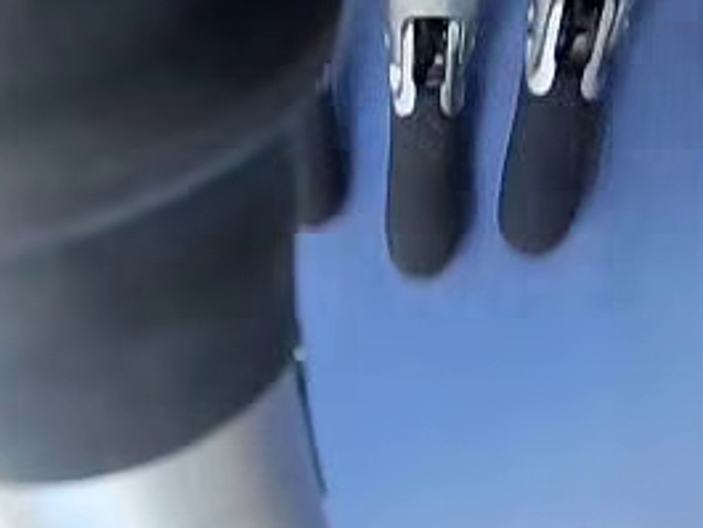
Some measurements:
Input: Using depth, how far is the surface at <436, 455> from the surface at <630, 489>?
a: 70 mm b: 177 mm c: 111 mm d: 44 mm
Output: d
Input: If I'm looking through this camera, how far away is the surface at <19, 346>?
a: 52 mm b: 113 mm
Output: a
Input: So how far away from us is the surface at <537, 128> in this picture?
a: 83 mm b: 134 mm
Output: b
